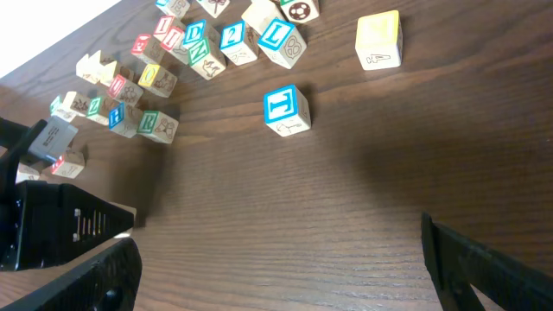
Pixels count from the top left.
The horizontal direction the blue-faced cube at (285, 102) must move in the image to reach the wooden cube at (158, 126) is left.
Vertical direction of the white cube at (238, 35) from the blue-faced cube at (285, 102) in the frame: up
the on-screen vertical direction for getting the wooden cube at (158, 126) to the white cube at (238, 35) is up
